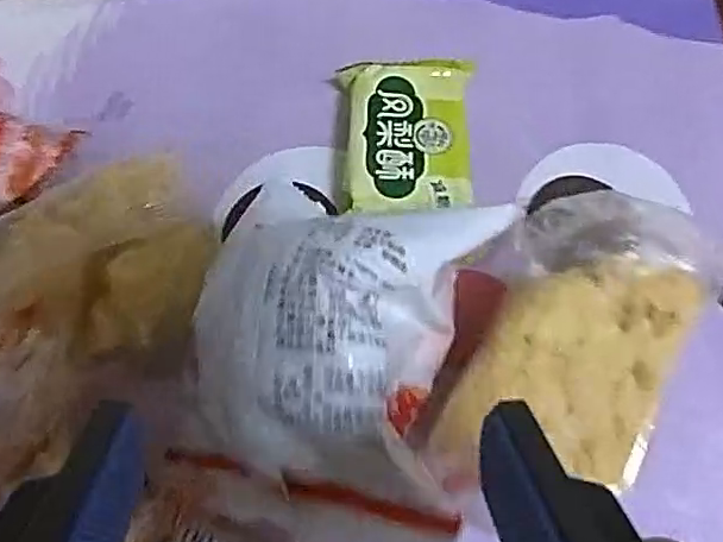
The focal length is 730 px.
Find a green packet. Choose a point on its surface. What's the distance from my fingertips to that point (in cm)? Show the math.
Where the fingertips would meet: pixel (316, 425), depth ≈ 12.9 cm
Green packet: pixel (410, 161), depth ≈ 23.0 cm
Forward = object depth − fingertip depth = 23.0 − 12.9 = 10.1 cm
Right of the fingertips ≈ 3.1 cm
Down from the fingertips ≈ -5.7 cm
Distance = √(forward² + right² + down²) = √(10.1² + 3.1² + (-5.7)²) = 12.0 cm
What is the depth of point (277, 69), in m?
0.269
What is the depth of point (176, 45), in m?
0.279
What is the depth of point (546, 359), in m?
0.185
